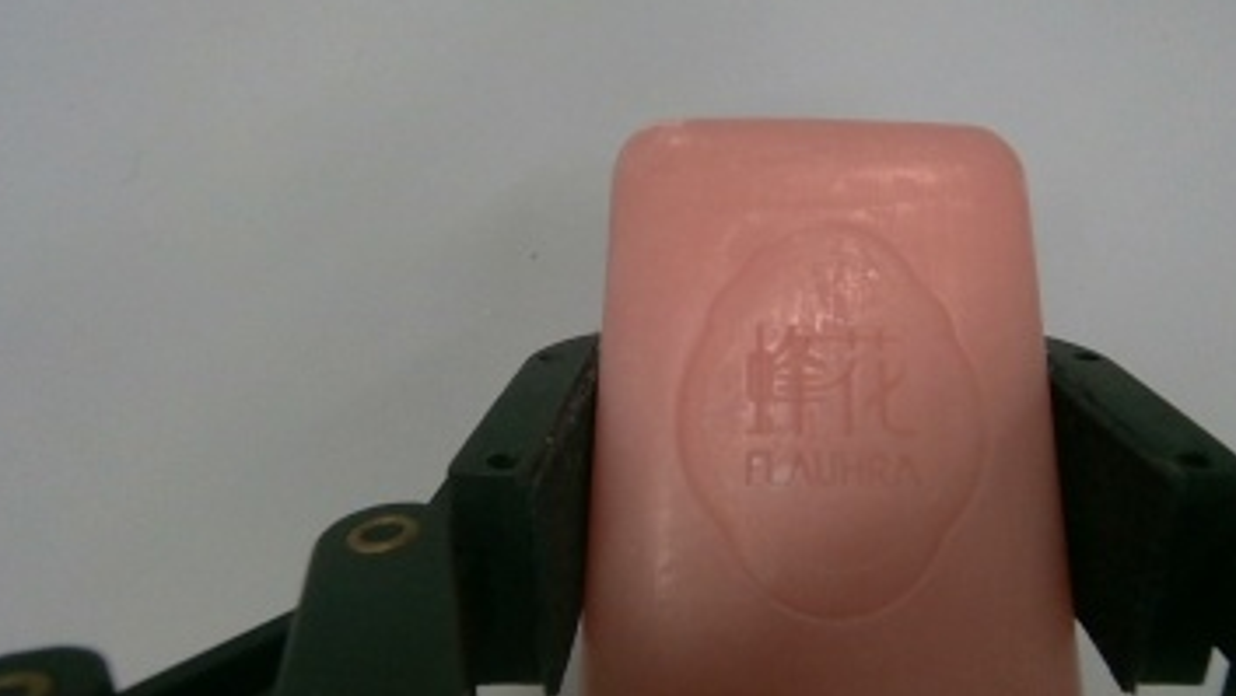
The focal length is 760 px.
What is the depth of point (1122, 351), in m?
0.142
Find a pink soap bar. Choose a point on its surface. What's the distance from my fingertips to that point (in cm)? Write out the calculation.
Where the fingertips would meet: at (793, 397), depth ≈ 11.4 cm
Pink soap bar: at (828, 617), depth ≈ 7.5 cm
Ahead = object depth − fingertip depth = 7.5 − 11.4 = -3.9 cm
Right of the fingertips ≈ 0.0 cm
Down from the fingertips ≈ 1.9 cm
Distance = √(ahead² + right² + down²) = √((-3.9)² + 0.0² + 1.9²) = 4.3 cm
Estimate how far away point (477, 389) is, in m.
0.136
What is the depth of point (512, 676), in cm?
7.2
